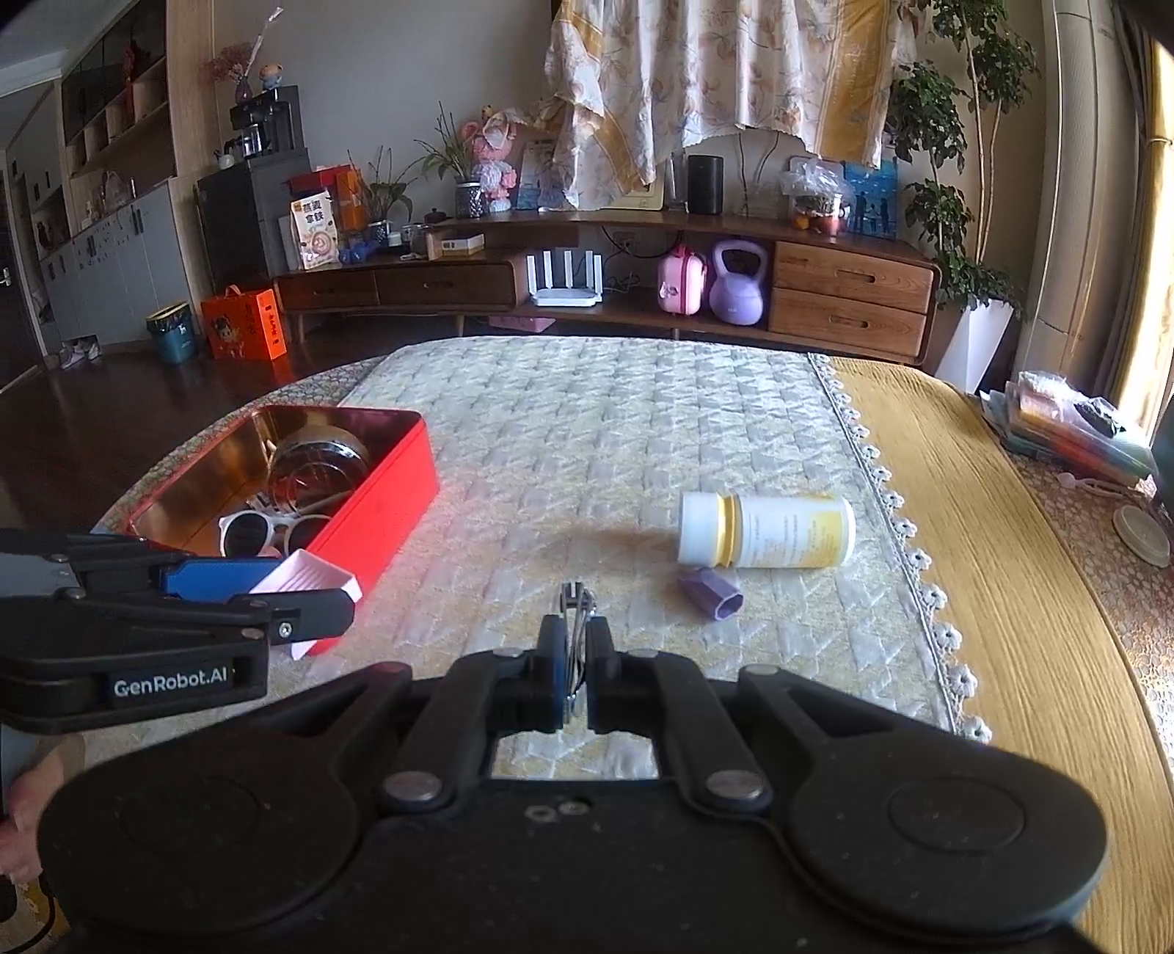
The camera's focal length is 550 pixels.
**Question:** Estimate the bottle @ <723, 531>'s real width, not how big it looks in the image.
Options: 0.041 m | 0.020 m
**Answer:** 0.041 m

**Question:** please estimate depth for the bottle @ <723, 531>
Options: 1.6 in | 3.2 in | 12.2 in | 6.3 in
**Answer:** 12.2 in

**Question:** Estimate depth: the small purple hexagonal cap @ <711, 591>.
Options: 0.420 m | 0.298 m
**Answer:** 0.298 m

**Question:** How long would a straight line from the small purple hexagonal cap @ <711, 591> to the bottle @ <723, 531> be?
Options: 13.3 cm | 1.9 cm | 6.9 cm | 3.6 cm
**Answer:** 3.6 cm

